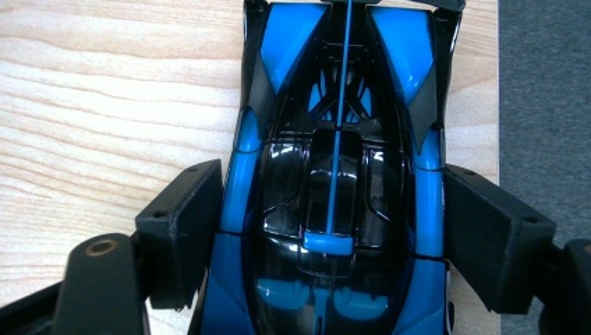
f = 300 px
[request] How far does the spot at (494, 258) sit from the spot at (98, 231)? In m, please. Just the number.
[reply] 0.126
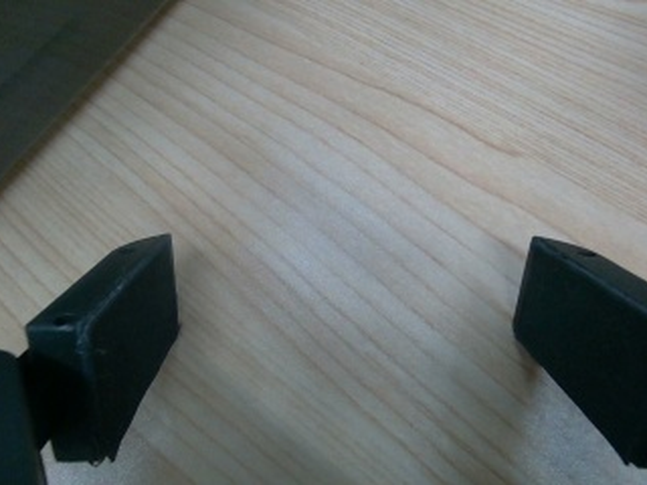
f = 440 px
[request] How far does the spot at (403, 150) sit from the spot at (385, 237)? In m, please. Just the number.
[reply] 0.029
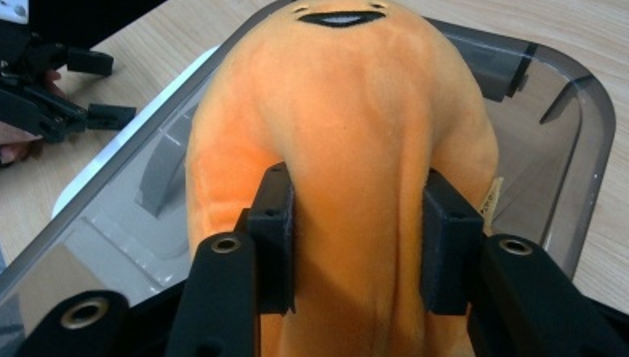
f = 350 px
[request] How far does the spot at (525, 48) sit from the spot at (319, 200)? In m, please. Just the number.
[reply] 0.116
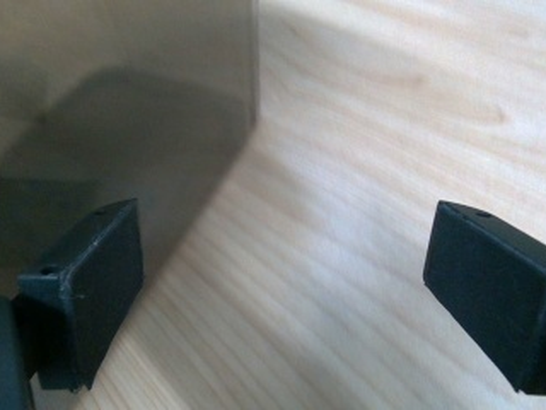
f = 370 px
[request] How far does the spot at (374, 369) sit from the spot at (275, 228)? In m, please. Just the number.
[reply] 0.064
